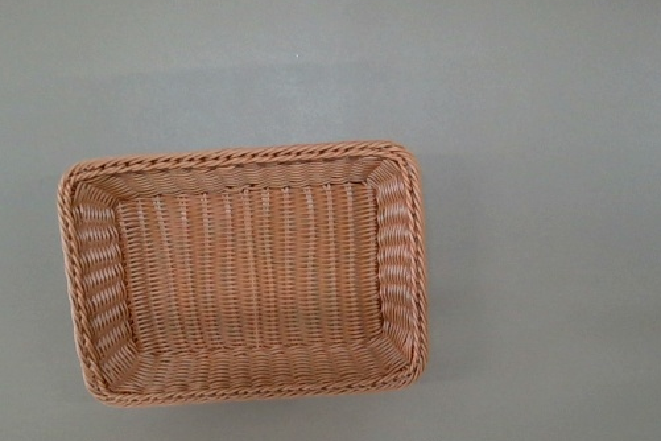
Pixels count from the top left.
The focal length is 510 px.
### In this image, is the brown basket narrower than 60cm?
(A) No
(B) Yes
B

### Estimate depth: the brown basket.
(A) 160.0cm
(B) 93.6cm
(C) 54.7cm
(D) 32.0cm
C

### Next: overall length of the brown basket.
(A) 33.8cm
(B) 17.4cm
A

